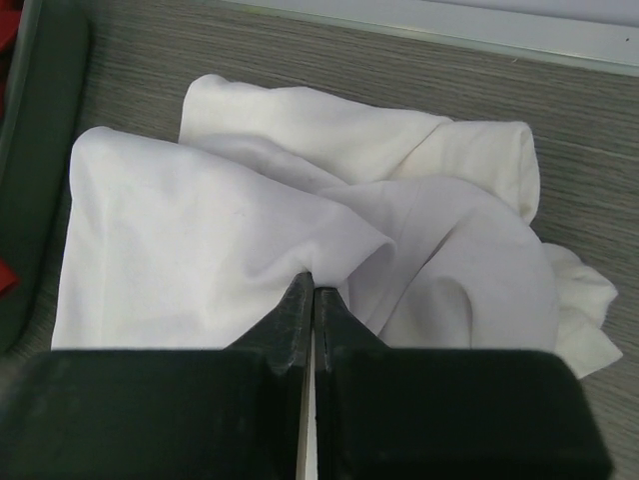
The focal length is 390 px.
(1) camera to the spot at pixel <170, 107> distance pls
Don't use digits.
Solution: eleven inches
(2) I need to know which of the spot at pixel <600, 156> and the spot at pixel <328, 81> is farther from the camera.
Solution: the spot at pixel <328, 81>
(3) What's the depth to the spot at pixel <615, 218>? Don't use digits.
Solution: seven inches
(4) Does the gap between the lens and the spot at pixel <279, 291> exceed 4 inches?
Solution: yes
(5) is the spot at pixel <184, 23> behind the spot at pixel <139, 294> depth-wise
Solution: yes
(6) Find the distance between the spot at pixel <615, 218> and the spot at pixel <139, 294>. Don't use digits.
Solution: nine inches
